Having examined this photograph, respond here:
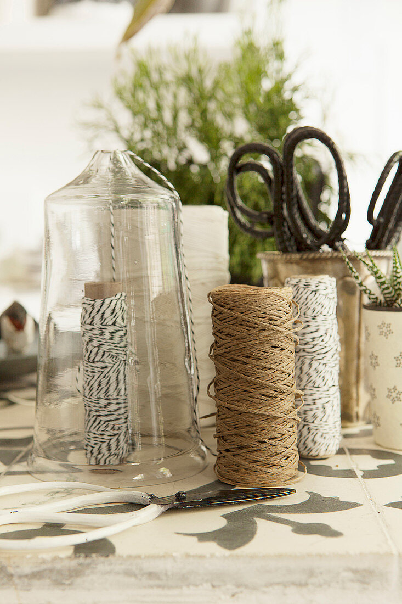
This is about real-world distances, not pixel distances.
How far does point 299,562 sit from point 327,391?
0.17 m

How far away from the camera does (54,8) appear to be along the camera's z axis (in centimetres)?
109

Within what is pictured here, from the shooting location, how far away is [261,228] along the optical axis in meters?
0.76

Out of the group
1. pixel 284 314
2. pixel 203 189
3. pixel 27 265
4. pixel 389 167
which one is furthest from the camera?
pixel 27 265

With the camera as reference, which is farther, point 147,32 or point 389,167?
point 147,32

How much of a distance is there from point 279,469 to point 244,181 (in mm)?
410

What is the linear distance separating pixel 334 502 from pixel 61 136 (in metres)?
1.23

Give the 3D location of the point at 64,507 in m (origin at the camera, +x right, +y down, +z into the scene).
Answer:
(-0.09, 0.14, 0.35)

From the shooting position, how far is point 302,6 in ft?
3.94

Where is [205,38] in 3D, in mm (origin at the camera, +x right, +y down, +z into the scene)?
(9, -530, 1072)

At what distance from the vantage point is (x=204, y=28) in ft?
3.52

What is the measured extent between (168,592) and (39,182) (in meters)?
1.24

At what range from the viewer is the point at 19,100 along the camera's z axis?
4.39 ft

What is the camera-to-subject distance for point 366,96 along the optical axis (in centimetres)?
121

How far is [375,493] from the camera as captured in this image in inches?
15.0

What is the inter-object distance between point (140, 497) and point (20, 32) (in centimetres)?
106

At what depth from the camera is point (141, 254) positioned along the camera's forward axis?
42cm

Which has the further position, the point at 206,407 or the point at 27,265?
the point at 27,265

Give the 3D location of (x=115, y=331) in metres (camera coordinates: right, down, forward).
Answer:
(-0.07, 0.02, 0.41)

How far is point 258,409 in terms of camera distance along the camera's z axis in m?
0.38

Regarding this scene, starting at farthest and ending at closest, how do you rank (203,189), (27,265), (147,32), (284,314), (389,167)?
(27,265), (147,32), (203,189), (389,167), (284,314)

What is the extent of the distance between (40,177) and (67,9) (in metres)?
0.43

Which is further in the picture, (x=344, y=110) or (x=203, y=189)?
(x=344, y=110)
